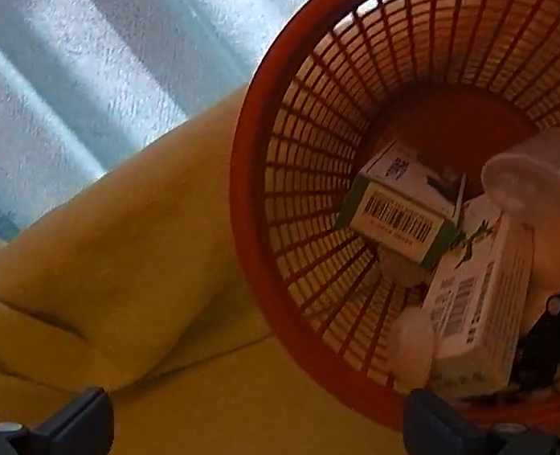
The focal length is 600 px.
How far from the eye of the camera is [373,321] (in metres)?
0.279

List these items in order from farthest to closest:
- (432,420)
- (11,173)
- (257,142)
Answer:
(11,173) → (257,142) → (432,420)

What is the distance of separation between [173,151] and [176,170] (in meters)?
0.014

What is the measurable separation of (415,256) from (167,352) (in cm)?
25.9

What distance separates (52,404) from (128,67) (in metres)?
0.279

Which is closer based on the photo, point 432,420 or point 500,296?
point 432,420

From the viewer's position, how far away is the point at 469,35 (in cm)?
31.3

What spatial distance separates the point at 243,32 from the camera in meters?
0.557

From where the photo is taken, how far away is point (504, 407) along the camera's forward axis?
22.8cm

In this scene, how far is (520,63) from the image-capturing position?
0.318m

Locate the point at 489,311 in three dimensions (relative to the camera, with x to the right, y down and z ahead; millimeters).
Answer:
(82, 32, 224)

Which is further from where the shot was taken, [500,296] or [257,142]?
[500,296]

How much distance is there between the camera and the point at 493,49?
32.0 cm

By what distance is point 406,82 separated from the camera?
377 millimetres

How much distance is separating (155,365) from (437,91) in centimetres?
30.5

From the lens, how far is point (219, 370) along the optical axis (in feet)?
1.555

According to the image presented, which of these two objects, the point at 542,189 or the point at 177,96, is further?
the point at 177,96

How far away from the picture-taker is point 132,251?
423mm

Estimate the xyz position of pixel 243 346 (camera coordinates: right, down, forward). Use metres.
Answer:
(-0.029, 0.096, 0.480)

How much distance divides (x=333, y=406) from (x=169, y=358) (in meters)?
0.166

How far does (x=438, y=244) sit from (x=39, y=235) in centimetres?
30.0

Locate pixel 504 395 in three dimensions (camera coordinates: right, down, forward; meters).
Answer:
(0.094, 0.069, 0.232)

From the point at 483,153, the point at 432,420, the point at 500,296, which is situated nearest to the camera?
the point at 432,420
